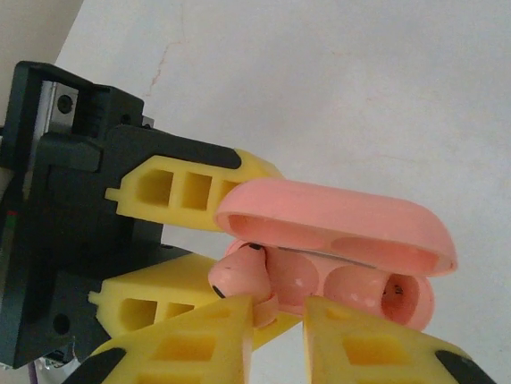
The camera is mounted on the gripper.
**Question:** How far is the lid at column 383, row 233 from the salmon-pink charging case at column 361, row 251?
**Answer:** approx. 1.7 centimetres

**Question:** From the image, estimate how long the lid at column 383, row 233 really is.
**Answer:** approx. 5.7 centimetres

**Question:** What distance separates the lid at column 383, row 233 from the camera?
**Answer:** approx. 7.8 centimetres

